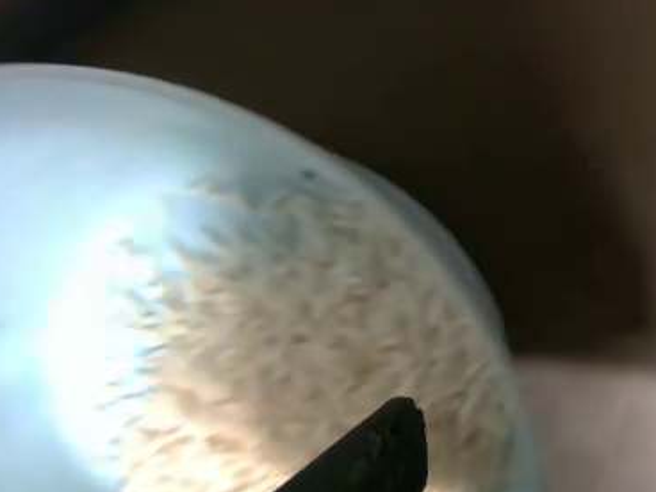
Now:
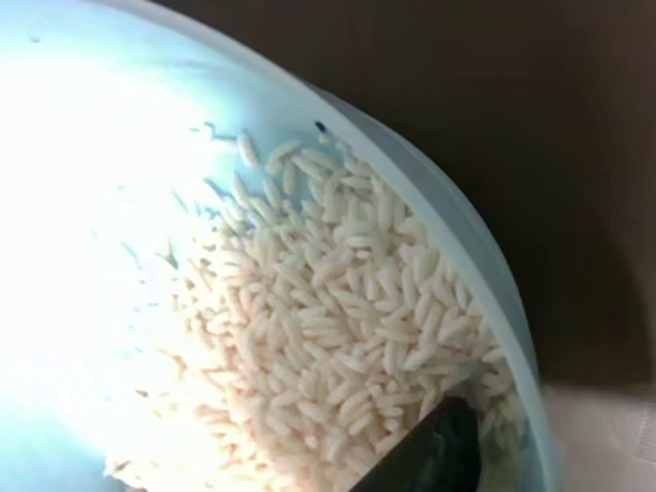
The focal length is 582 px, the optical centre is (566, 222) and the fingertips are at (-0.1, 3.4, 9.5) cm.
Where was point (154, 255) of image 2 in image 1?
[155, 301]
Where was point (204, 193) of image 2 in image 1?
[209, 241]
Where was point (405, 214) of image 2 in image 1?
[394, 252]
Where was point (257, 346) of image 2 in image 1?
[264, 378]
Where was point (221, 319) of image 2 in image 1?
[229, 355]
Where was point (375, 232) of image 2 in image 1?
[367, 269]
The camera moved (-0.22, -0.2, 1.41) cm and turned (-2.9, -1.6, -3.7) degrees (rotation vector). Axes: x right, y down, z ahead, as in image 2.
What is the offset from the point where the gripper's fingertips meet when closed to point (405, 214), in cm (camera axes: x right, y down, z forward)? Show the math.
Same point in image 1: (394, 252)
Lens distortion: small
Without the rotation = (394, 252) rotated by (2.9, 1.6, 3.7) degrees = (411, 212)
Parallax in x = 411 - 405 = 6 px, too small to triangulate
Depth by eye ~ 9.2 cm
Right of the camera = (x - centre x) * depth / focal length = (405 - 566) * 9.2 / 582 = -2.5 cm
Down from the camera = (y - centre y) * depth / focal length = (214 - 222) * 9.2 / 582 = -0.1 cm
Offset = (right, down, depth) - fingertips = (-2.5, -0.1, 9.2) - (-0.1, 3.4, 9.5) = (-2.4, -3.5, -0.3) cm
Between the fingers? no
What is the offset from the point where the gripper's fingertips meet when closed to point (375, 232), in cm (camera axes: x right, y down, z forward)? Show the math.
Same point in image 1: (367, 269)
Lens distortion: small
Without the rotation = (367, 269) rotated by (2.9, 1.6, 3.7) degrees = (384, 227)
Parallax in x = 384 - 375 = 9 px, too small to triangulate
Depth by eye ~ 9.3 cm
Right of the camera = (x - centre x) * depth / focal length = (375 - 566) * 9.3 / 582 = -3.1 cm
Down from the camera = (y - centre y) * depth / focal length = (232 - 222) * 9.3 / 582 = 0.2 cm
Offset = (right, down, depth) - fingertips = (-3.1, 0.2, 9.3) - (-0.1, 3.4, 9.5) = (-3.0, -3.2, -0.2) cm
Between the fingers? no
